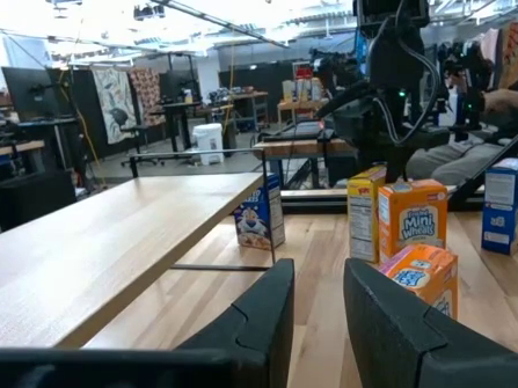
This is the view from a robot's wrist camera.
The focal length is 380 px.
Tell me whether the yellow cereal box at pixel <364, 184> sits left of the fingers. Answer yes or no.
No.
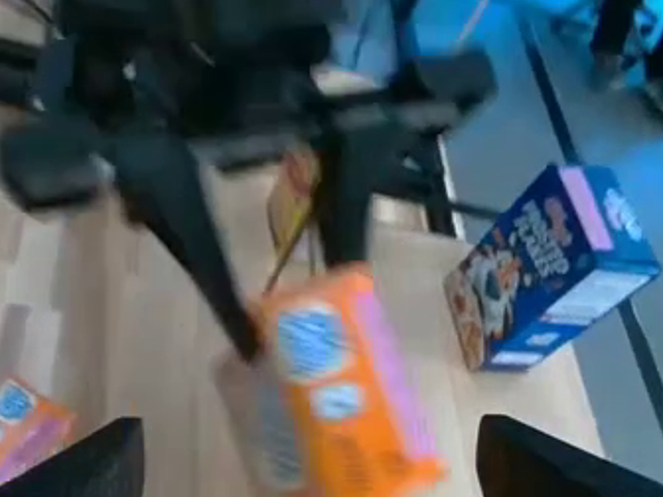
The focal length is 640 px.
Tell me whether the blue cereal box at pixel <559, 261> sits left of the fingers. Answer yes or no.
No.
